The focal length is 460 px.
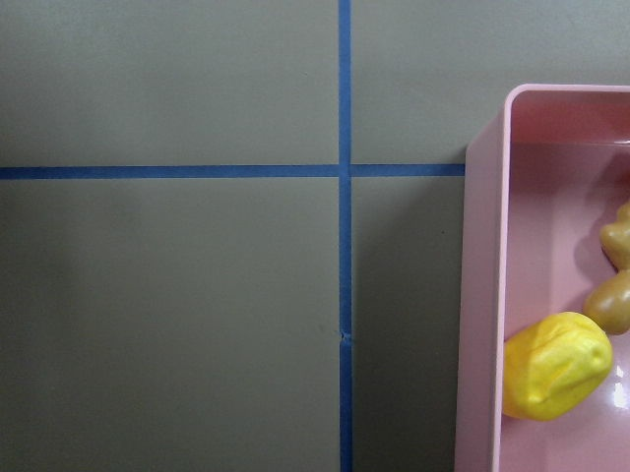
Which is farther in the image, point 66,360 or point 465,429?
point 66,360

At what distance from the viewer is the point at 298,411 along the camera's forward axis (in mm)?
368

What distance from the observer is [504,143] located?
26.4 centimetres

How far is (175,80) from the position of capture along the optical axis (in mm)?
370

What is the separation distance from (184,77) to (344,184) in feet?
0.510

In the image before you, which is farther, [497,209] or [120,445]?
[120,445]

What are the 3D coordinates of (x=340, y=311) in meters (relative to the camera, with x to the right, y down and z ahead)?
(0.020, 0.058, 0.368)

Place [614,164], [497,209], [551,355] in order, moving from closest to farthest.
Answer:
1. [497,209]
2. [551,355]
3. [614,164]

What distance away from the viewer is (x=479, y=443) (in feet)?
0.959

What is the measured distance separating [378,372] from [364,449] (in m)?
0.064

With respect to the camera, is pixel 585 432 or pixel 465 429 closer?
pixel 465 429

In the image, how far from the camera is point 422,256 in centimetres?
36.7

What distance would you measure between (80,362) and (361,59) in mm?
335

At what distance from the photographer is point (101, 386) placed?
1.218ft

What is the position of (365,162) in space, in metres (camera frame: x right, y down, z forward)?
(0.040, -0.061, 0.368)

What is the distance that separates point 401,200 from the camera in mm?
367

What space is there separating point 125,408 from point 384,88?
0.332m

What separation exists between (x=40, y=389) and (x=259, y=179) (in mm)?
248

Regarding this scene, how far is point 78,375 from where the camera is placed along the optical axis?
1.219ft

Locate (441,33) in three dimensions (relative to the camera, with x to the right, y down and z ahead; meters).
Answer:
(0.101, -0.164, 0.367)

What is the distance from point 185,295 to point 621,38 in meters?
0.407

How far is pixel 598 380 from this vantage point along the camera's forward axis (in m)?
0.309

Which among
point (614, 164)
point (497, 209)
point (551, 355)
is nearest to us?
point (497, 209)
